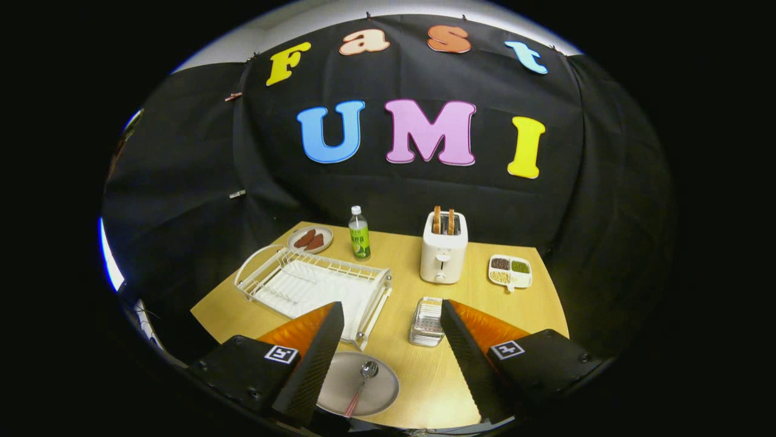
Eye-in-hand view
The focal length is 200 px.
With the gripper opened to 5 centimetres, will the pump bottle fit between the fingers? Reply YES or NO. No pump bottle visible.
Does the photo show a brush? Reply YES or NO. NO.
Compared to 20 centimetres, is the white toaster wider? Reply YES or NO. NO.
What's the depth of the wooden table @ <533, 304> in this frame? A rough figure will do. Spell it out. Forty-one centimetres.
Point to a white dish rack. <311, 285>
